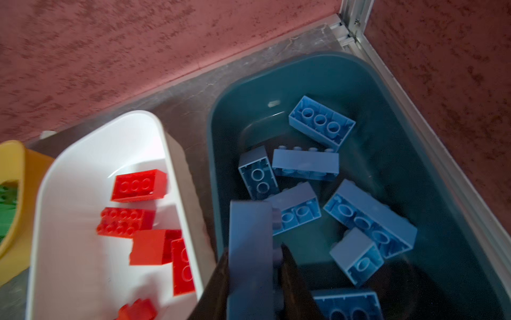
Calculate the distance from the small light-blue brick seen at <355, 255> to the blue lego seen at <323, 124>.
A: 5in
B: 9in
A
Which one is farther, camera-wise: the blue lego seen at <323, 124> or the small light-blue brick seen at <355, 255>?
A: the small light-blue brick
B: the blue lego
B
